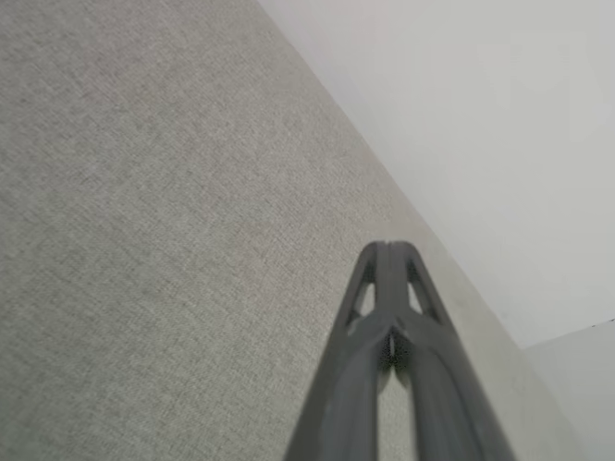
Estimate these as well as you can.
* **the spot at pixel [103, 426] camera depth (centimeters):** 16.5
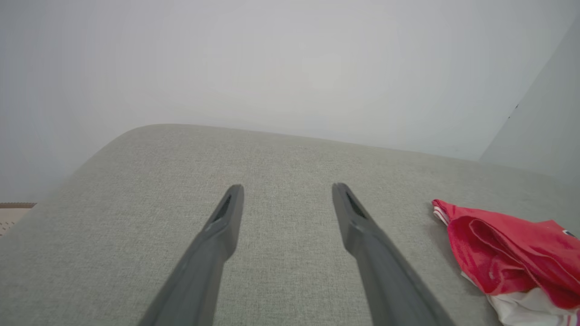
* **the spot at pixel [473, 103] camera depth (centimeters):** 64.0
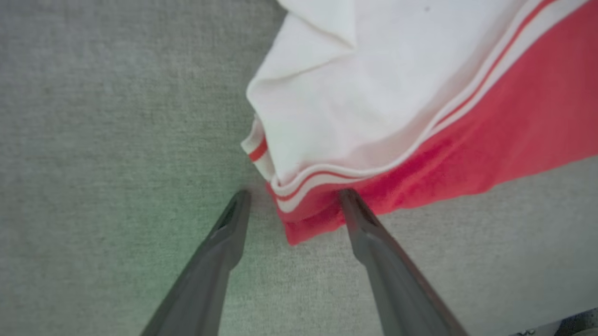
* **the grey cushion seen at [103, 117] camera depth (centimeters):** 8.6
